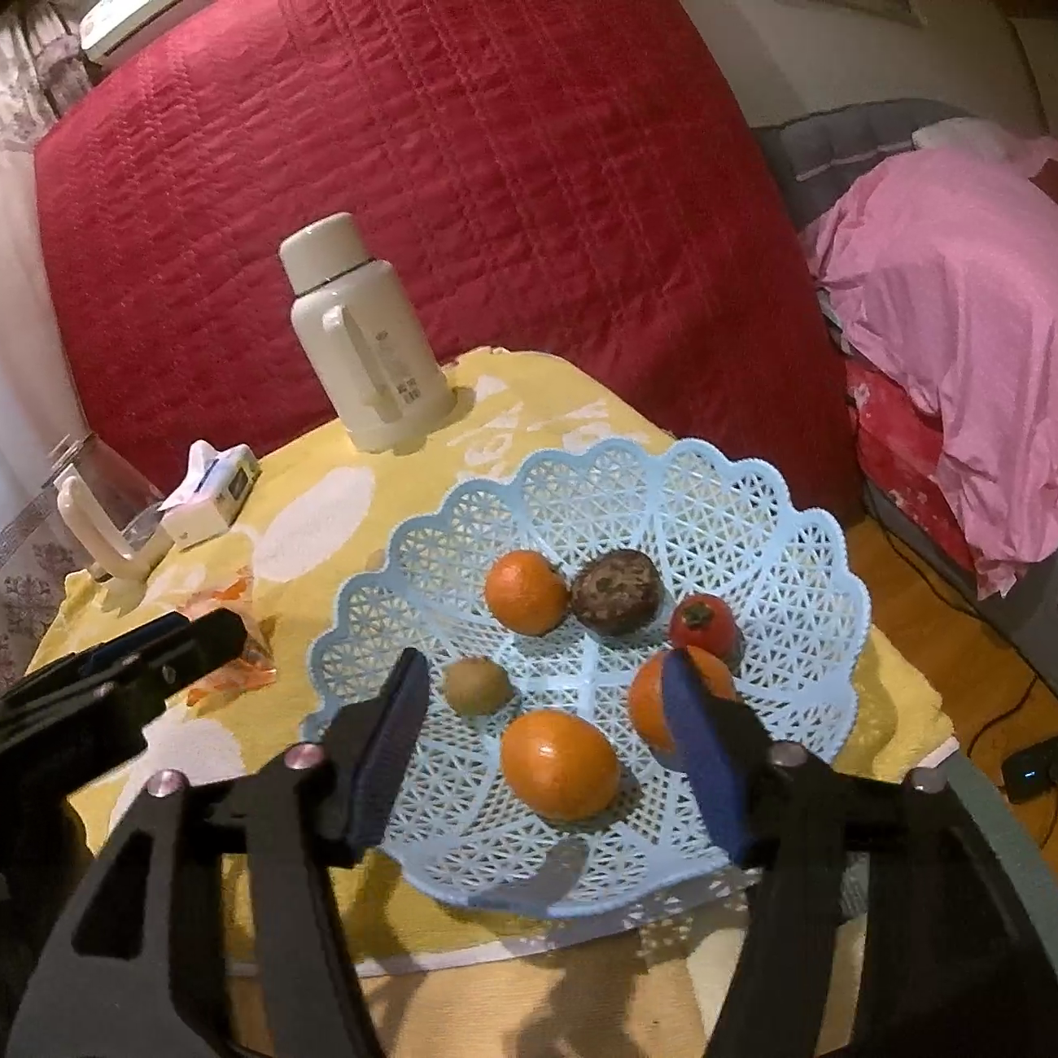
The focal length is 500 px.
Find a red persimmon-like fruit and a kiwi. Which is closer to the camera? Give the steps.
Red persimmon-like fruit: pixel (703, 625), depth ≈ 18.1 cm
Kiwi: pixel (478, 686), depth ≈ 20.1 cm
Compare the depths: 18.1 < 20.1
Closer: red persimmon-like fruit
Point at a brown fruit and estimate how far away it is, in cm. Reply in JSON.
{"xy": [616, 603], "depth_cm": 21.2}
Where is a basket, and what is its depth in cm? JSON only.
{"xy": [710, 505], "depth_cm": 22.4}
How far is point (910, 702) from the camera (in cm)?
15.2
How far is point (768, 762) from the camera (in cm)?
7.3
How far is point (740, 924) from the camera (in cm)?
11.0
